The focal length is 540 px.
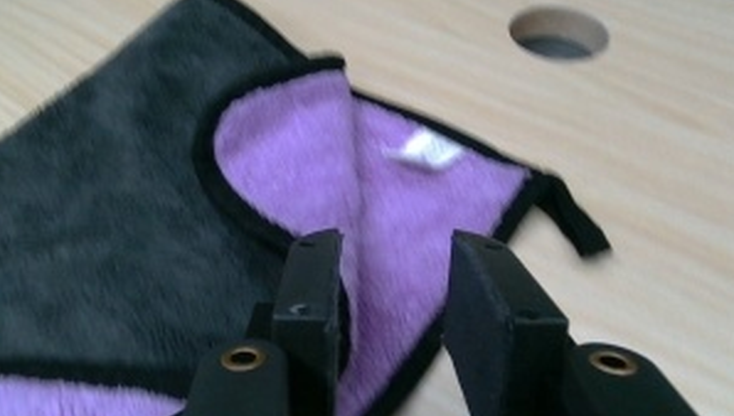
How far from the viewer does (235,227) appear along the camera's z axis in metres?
0.188

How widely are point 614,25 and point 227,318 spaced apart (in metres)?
0.246

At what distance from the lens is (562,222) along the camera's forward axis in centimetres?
20.2

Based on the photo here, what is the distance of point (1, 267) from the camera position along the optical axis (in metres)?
0.179

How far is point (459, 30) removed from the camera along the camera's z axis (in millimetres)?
287

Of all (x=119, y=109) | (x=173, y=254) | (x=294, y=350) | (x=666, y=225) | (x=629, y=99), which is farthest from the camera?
(x=629, y=99)

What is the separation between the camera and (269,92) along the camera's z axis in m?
0.218

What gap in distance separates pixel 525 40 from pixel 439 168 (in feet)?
0.420

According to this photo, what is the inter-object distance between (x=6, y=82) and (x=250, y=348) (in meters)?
0.268

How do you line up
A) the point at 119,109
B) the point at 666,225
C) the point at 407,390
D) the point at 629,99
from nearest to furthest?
the point at 407,390, the point at 666,225, the point at 119,109, the point at 629,99

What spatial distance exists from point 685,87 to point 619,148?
57mm

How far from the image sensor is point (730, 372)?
16.8 centimetres

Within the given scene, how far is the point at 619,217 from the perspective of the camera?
207 mm

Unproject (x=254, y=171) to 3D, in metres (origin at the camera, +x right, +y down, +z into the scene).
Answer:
(-0.045, -0.015, 0.213)

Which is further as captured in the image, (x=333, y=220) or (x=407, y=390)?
(x=333, y=220)

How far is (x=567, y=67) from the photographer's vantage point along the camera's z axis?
10.44 inches

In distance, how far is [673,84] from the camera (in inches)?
10.08

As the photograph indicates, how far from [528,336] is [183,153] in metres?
0.171

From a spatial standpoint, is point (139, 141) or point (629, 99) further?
point (629, 99)

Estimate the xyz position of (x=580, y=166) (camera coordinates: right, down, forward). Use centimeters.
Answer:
(8.7, -1.7, 22.4)

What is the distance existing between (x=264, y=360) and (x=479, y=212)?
13.8 centimetres

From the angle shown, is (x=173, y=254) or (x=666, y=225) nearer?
(x=173, y=254)

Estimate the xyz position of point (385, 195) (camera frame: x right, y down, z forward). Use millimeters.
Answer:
(7, -4, 206)
